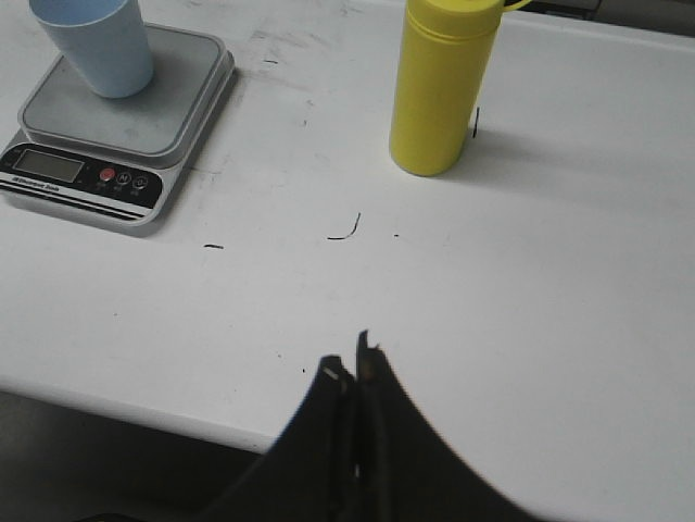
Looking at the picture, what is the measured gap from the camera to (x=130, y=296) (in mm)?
407

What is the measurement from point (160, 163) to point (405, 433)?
399 millimetres

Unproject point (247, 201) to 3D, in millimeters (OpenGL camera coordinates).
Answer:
(-82, 39, -450)

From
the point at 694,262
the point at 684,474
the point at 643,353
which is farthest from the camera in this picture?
the point at 694,262

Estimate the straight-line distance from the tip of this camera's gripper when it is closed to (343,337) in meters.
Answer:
0.28

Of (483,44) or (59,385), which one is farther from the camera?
(59,385)

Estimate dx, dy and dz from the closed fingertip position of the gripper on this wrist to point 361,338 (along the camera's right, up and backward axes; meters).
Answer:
(0.009, -0.033, -0.270)

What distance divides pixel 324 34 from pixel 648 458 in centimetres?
46.5

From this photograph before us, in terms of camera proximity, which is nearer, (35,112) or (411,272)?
(411,272)

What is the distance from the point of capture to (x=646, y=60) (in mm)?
538

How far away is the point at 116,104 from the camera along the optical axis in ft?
1.48

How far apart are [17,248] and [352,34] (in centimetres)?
36.9

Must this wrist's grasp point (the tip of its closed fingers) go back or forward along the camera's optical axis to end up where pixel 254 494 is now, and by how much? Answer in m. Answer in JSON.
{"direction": "back", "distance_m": 0.050}

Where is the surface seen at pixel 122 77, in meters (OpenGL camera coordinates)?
(-0.177, 0.136, -0.430)

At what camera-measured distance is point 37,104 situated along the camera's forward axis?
17.83 inches

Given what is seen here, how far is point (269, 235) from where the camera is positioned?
1.428ft

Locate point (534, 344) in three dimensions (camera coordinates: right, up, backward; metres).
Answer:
(0.139, -0.070, -0.393)

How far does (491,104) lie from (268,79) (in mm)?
215

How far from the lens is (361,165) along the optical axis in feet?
1.55

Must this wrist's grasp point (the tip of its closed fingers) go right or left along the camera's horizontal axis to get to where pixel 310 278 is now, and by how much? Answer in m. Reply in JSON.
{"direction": "left", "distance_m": 0.030}

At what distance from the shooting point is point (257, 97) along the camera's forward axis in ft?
1.67

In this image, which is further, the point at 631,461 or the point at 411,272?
the point at 411,272

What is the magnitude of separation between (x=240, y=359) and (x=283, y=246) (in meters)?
0.10

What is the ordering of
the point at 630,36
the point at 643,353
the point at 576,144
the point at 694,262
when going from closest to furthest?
the point at 643,353
the point at 694,262
the point at 576,144
the point at 630,36

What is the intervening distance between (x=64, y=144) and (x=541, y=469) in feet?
1.43

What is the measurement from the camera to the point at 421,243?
435mm

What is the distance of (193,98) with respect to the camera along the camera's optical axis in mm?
457
